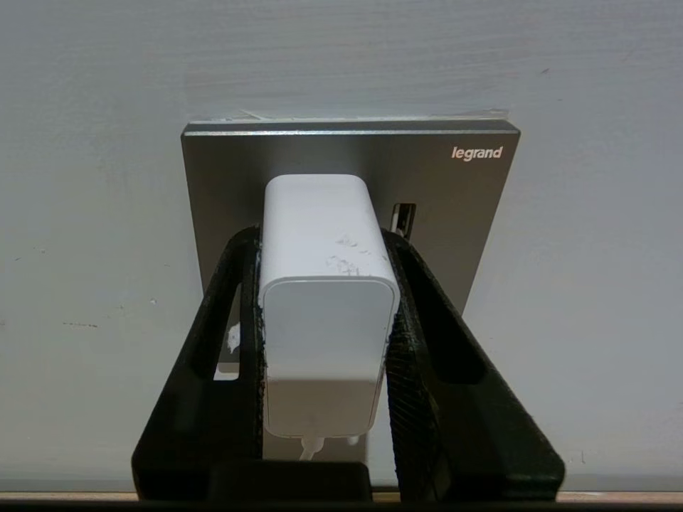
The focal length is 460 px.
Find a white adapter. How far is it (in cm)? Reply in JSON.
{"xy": [326, 276], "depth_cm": 9.5}
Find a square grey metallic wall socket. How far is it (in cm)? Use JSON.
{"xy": [431, 164], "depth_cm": 13.2}
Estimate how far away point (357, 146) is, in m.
0.129
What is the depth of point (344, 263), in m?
0.098
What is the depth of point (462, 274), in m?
0.157
